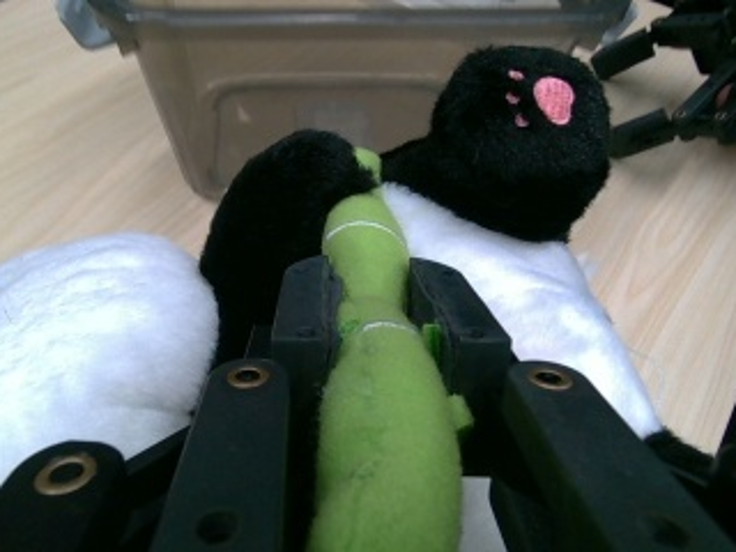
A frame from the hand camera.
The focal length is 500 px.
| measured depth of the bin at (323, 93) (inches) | 10 |
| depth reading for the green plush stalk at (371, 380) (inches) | 3 |
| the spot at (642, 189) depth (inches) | 14 |
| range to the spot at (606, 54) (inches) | 16 |
